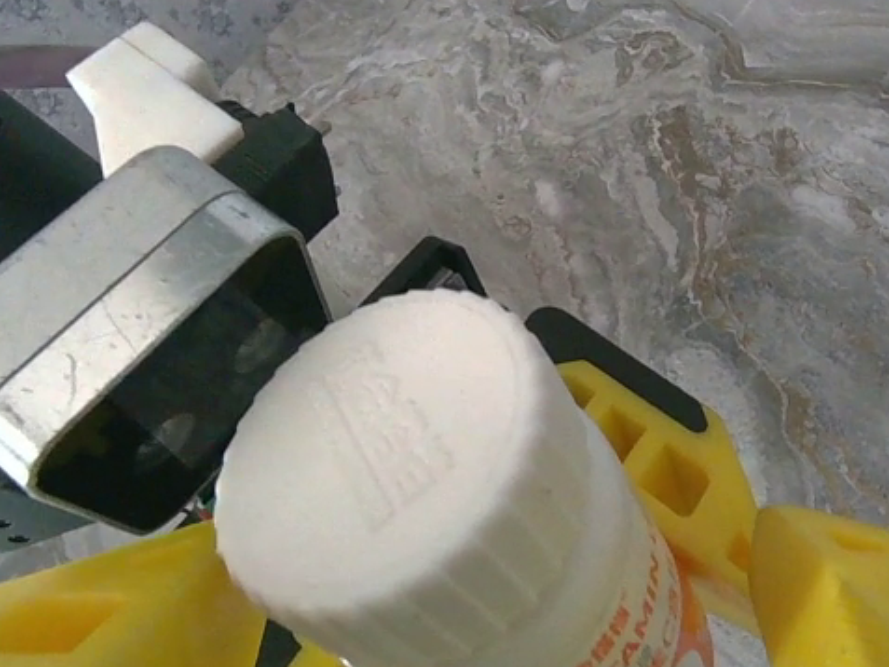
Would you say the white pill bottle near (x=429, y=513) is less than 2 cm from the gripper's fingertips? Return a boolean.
false
